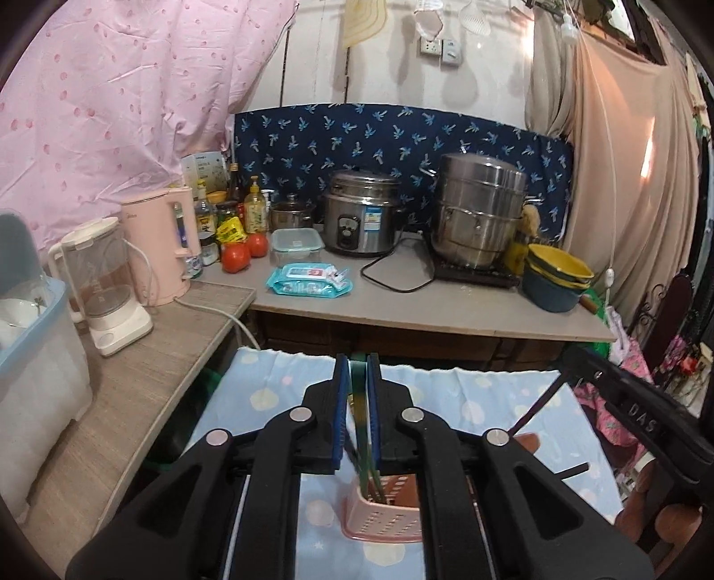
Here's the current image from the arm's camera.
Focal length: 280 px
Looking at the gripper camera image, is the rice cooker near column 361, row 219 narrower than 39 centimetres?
Yes
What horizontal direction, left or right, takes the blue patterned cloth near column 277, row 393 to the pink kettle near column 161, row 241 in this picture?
left
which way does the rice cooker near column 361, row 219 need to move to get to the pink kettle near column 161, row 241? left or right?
left
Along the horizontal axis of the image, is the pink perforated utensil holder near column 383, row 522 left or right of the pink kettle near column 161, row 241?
right
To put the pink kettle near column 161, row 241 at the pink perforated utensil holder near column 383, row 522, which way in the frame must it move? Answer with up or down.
down
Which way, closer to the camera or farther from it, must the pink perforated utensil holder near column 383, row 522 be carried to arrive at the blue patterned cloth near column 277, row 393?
farther
